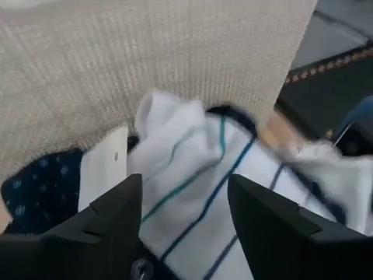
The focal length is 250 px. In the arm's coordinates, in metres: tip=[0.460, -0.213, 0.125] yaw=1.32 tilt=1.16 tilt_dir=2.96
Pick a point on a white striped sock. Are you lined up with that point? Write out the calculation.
White striped sock: pixel (200, 187)
Going straight down, the gripper lands at: (188, 197)
Gap right in the picture ≈ 0.006 m
Gap up in the picture ≈ 0.006 m
Picture right, in the arm's axes = (cos(yaw), sin(yaw)) = (cos(1.32), sin(1.32)) = (0.248, 0.969)
Picture up, in the arm's axes = (-sin(yaw), cos(yaw)) = (-0.969, 0.248)
Move = gap right * picture right + gap up * picture up = 0.006 * (0.248, 0.969) + 0.006 * (-0.969, 0.248) = (-0.004, 0.007) m
New position = tip + move = (0.460, -0.213) + (-0.004, 0.007) = (0.456, -0.206) m
Length of the move = sqrt((-0.004)^2 + 0.007^2) = 0.008 m
Lined up (within 0.02 m)? 0.008 < 0.02, so yes
